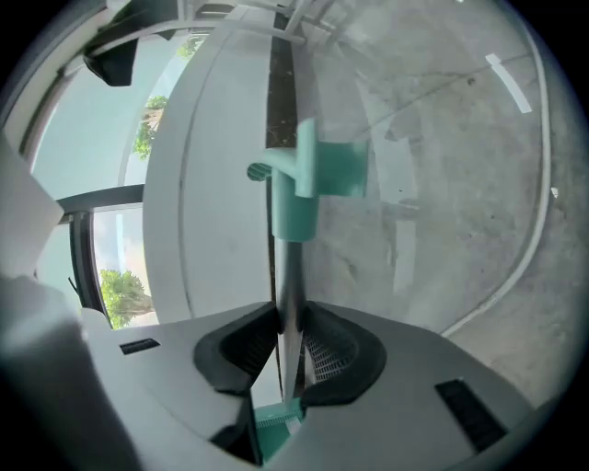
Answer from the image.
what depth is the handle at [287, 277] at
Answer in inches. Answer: That's 3.2 inches.
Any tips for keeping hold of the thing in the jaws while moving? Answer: Keep a firm grip, move slowly
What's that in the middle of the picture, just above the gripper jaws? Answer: It's a teal plastic-looking fitting on the end of a metallic pole.
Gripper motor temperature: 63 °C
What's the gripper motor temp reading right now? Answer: 63 °C
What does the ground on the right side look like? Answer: Grey, concrete-like, with cracks and marks
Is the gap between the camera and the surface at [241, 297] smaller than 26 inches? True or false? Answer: True.
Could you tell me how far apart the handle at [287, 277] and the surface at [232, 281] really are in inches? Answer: Around 10.9 inches.
